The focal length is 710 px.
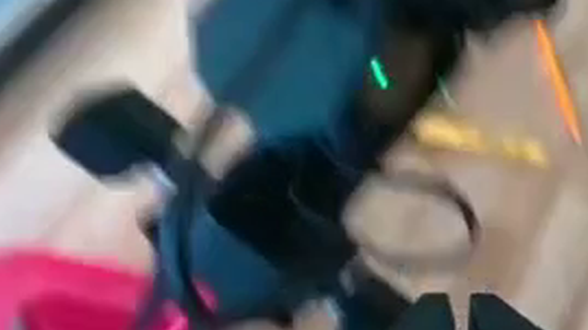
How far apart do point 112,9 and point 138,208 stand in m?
0.17

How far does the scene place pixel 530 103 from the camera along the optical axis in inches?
20.33

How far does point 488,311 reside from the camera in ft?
0.32

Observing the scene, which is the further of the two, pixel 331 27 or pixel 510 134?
pixel 510 134

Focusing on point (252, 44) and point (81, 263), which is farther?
point (81, 263)

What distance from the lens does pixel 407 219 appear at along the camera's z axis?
46.3 centimetres

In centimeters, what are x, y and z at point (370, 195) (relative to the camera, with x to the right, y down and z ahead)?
(5.2, 2.1, 47.3)

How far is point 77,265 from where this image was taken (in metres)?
0.41

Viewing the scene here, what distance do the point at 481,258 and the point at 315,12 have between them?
26.4 cm

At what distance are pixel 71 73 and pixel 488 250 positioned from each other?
309 millimetres

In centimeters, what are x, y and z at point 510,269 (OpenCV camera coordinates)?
(14.1, 6.8, 44.3)

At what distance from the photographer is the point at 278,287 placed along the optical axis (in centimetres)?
27.5

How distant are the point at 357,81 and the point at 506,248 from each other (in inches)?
10.39

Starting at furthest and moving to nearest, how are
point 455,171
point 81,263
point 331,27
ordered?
point 455,171, point 81,263, point 331,27

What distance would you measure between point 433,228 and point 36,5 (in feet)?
1.04

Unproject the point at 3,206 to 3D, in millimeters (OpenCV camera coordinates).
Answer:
(-175, 26, 462)

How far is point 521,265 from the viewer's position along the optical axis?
444 millimetres

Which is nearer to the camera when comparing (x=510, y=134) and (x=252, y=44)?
(x=252, y=44)

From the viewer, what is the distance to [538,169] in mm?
485

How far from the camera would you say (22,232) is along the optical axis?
45.3 centimetres

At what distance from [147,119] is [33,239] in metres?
0.17

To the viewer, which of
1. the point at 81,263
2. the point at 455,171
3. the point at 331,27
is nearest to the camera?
the point at 331,27

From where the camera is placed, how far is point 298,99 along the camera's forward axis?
23.8 cm
